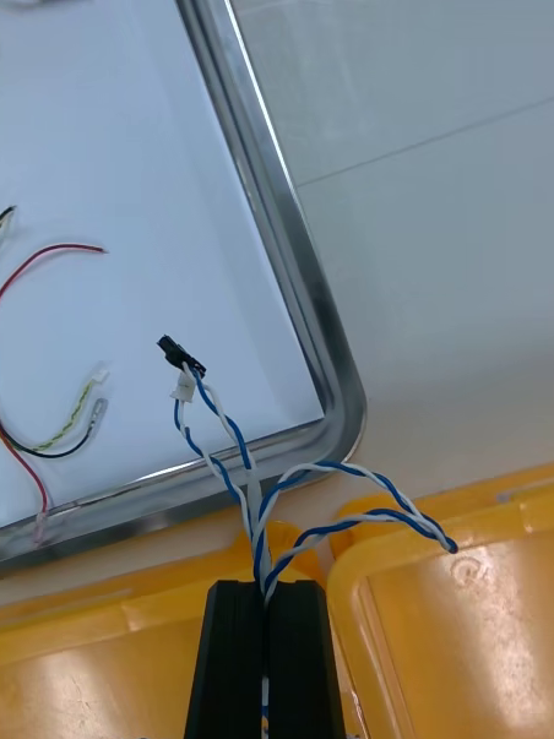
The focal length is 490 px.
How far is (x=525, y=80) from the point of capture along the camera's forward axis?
0.25 m

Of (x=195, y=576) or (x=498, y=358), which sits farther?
(x=498, y=358)

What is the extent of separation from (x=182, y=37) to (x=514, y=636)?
38.9 cm

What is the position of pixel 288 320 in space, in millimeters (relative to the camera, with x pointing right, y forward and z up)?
(6, 270, 27)

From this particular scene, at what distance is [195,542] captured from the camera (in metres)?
0.29

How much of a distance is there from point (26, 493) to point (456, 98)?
1.087 feet

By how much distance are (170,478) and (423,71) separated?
26.4cm

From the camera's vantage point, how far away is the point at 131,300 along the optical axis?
0.27m

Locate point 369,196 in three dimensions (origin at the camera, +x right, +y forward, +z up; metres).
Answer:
(0.051, 0.263, 0.095)

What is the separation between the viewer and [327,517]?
286 millimetres

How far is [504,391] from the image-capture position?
0.898 feet

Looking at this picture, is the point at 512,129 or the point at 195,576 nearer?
the point at 195,576

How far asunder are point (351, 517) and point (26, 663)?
0.23 m

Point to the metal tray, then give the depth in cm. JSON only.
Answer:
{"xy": [289, 275], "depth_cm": 25.7}

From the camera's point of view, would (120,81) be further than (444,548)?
Yes

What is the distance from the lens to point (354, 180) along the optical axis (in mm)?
262

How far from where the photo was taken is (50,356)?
10.89 inches

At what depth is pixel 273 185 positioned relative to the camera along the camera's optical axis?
23.4 cm
